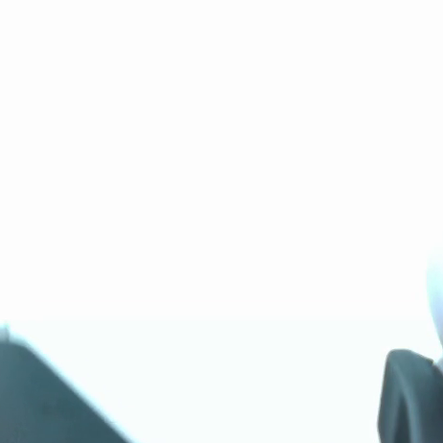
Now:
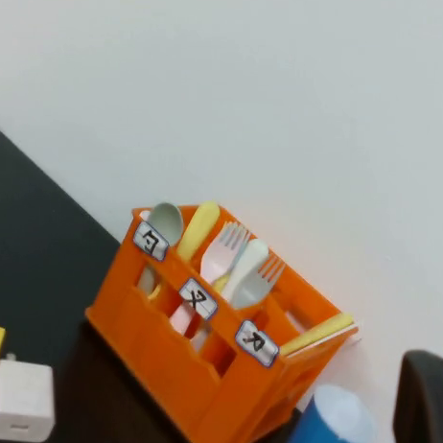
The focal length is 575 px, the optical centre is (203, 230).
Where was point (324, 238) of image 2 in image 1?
out of view
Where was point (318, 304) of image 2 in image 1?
out of view
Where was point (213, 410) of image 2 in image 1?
out of view
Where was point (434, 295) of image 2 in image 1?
out of view
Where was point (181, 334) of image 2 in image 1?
out of view
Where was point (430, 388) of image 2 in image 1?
on the gripper
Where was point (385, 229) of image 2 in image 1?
out of view
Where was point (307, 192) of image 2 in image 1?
out of view
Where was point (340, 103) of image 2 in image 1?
out of view
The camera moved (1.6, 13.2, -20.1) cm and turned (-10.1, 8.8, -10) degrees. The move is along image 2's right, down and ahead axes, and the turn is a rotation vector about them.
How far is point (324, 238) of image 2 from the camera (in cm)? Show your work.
Match in image 1: out of view, so can't triangulate
Depth ≈ 57.7 cm
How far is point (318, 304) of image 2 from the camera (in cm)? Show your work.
Match in image 1: out of view, so can't triangulate
Depth ≈ 56.1 cm
